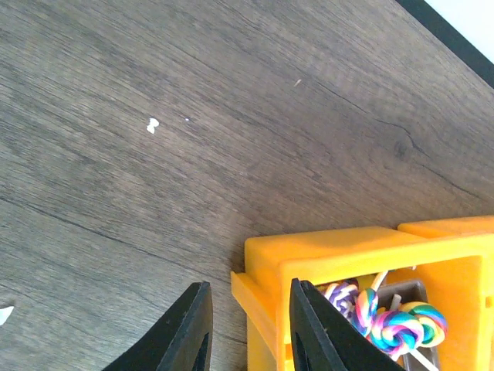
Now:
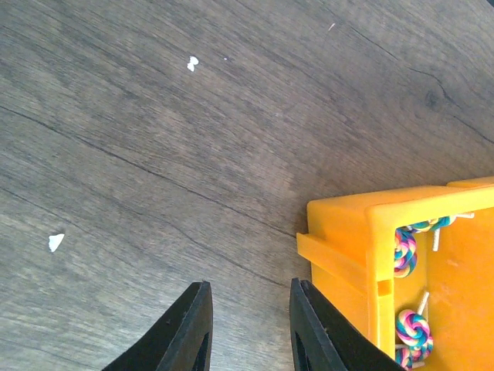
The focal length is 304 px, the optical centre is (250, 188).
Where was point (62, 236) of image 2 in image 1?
[12, 308]
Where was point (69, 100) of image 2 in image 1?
[20, 167]
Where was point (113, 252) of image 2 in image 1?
[68, 321]
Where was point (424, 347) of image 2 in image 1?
out of view
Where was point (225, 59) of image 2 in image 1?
[187, 119]
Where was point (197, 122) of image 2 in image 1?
[158, 184]
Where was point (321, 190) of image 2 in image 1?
hidden
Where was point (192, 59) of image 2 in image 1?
[152, 121]
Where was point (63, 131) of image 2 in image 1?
[14, 200]
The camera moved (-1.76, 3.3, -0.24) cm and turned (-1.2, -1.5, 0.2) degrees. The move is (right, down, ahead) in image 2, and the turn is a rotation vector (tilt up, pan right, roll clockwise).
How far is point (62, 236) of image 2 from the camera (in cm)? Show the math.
In image 1: (12, 308)
Lens distortion: small
Without the rotation = (12, 308) rotated by (1.2, 1.5, -0.2) degrees = (27, 299)
Parallax in y = 299 − 236 = 63 px
Pixels from centre = 299 − 188 = 111 px
Depth = (focal length × move down − pixels from centre × move ahead) ÷ parallax = (304 × 3.3 − 111 × (-0.24)) ÷ 63 = (1003.2 − (-26.64)) ÷ 63 = 1029.84 ÷ 63 = 16.3 cm
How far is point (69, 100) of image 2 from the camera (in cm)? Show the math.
In image 1: (20, 167)
Lens distortion: small
Without the rotation = (20, 167) rotated by (1.2, 1.5, -0.2) degrees = (32, 162)
Parallax in y = 162 − 100 = 62 px
Pixels from centre = 162 − 188 = -26 px
Depth = (focal length × move down − pixels from centre × move ahead) ÷ parallax = (304 × 3.3 − (-26) × (-0.24)) ÷ 62 = (1003.2 − 6.24) ÷ 62 = 996.96 ÷ 62 = 16.1 cm
